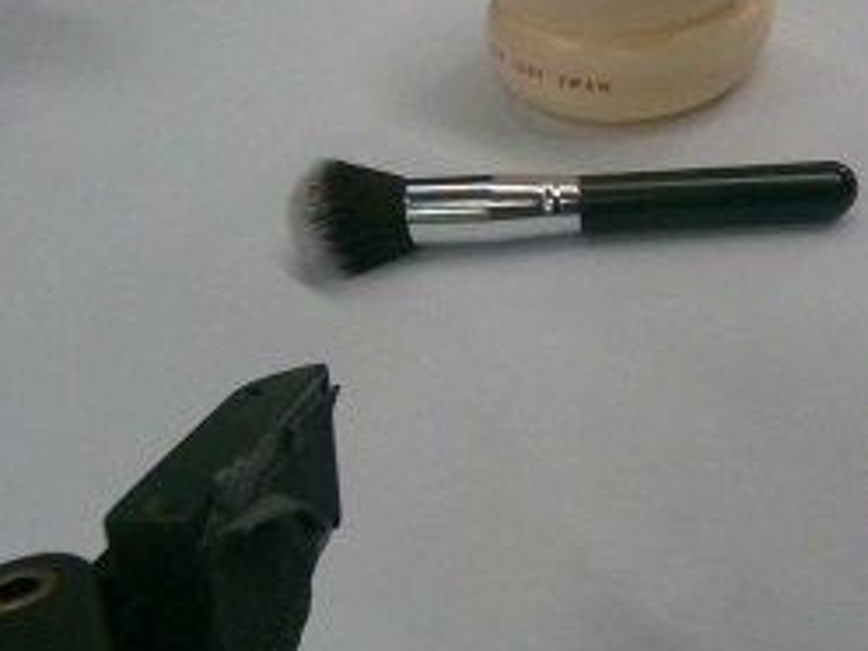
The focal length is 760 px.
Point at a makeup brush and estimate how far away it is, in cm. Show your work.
Pixel: (369, 211)
Edge pixels: (292, 217), (834, 217)
Size in pixels = 834 - 292 = 542 px
Actual size ≈ 15.7 cm
Distance from the camera = focal length * actual size / size in pixels = 760 * 15.7 / 542 = 22.0 cm
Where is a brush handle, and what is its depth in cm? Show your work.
Pixel: (757, 194)
Edge pixels: (581, 206), (857, 190)
Size in pixels = sqrt((857 - 581)^2 + (206 - 190)^2) = 276 px
Actual size ≈ 7.8 cm
Distance from the camera = focal length * actual size / size in pixels = 760 * 7.8 / 276 = 21.5 cm
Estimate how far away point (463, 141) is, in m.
0.272
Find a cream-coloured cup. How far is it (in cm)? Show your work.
Pixel: (596, 75)
Edge pixels: (497, 67), (762, 43)
Size in pixels = sqrt((762 - 497)^2 + (67 - 43)^2) = 266 px
Actual size ≈ 9.0 cm
Distance from the camera = focal length * actual size / size in pixels = 760 * 9.0 / 266 = 25.7 cm
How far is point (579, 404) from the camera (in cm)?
19.2
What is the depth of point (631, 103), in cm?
25.0
